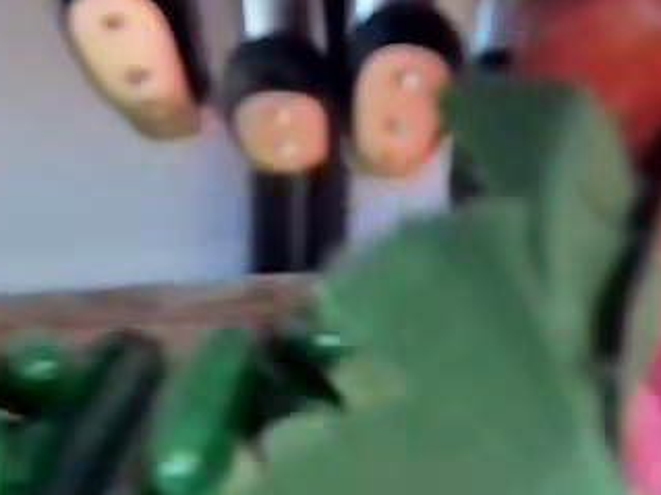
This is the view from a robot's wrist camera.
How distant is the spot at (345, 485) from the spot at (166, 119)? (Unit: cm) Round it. 6
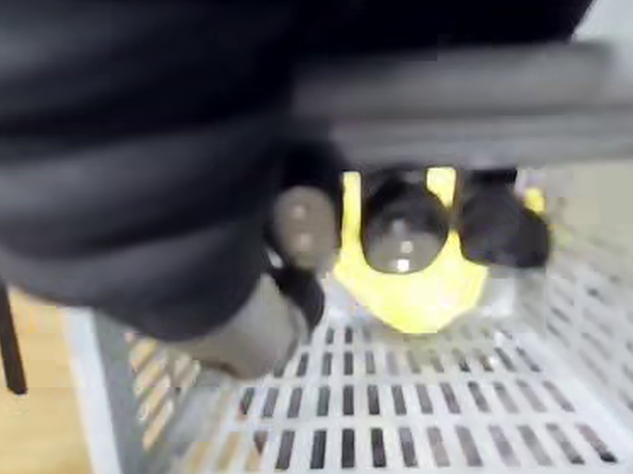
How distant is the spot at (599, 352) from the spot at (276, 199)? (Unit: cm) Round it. 24
